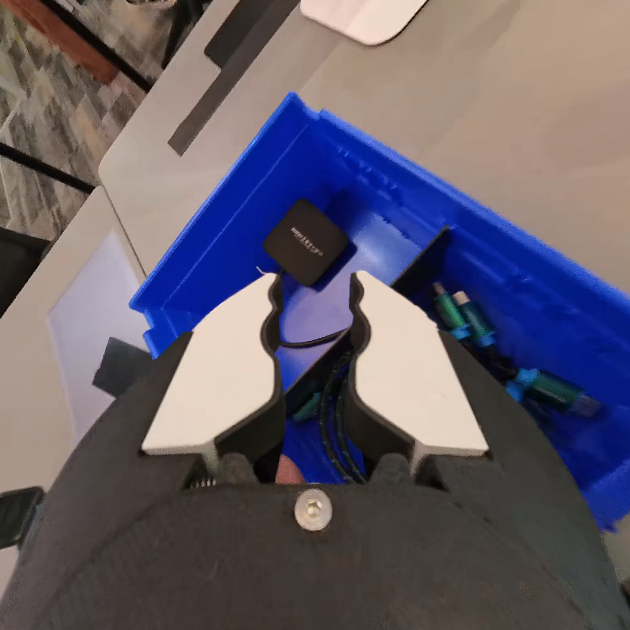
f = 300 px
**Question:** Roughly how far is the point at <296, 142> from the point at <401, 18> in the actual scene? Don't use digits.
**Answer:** two hundred millimetres

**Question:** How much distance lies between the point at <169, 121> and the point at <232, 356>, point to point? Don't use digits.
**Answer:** five hundred seventeen millimetres

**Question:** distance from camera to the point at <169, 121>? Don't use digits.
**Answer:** four hundred forty-eight millimetres

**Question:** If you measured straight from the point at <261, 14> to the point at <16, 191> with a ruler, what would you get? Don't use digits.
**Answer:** three thousand two hundred sixty-four millimetres

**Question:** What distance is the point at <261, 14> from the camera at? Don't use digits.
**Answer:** three hundred eighty-nine millimetres

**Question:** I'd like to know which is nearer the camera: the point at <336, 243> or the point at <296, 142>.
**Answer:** the point at <296, 142>

